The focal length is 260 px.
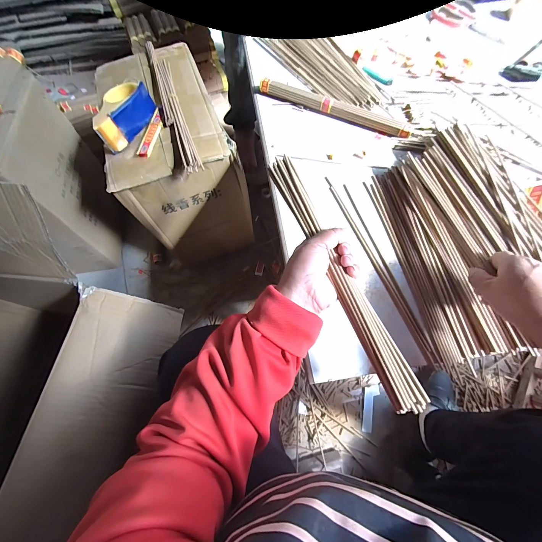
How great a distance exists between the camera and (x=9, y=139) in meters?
0.529

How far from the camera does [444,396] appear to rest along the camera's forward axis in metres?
0.670

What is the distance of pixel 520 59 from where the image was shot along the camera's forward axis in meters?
0.556

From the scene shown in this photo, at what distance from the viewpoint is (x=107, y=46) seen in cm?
126.2

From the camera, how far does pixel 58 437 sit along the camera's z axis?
356 millimetres

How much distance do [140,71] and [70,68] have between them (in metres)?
1.024

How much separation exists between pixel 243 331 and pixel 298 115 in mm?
469

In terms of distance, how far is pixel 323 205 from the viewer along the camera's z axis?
451 millimetres

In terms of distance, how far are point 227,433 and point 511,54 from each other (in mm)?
892

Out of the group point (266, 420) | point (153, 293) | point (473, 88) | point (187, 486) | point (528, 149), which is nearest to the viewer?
point (187, 486)

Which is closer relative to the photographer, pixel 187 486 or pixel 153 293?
pixel 187 486

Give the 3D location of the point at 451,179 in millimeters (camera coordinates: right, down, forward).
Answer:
(285, -145, 416)

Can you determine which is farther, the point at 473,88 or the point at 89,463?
the point at 473,88

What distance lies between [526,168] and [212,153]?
58.1 cm

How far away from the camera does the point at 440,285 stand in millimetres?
381

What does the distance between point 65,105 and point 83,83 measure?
0.828 feet

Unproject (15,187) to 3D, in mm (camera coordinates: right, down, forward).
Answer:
(-322, -105, 332)

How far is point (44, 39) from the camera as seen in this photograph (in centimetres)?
119.1

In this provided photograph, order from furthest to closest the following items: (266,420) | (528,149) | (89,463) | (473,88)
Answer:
(473,88) > (528,149) > (89,463) > (266,420)

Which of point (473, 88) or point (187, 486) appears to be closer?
point (187, 486)

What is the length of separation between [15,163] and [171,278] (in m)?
0.465

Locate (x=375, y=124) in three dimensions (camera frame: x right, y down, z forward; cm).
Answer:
(20.0, -28.1, 50.3)

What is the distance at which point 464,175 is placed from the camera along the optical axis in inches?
16.12
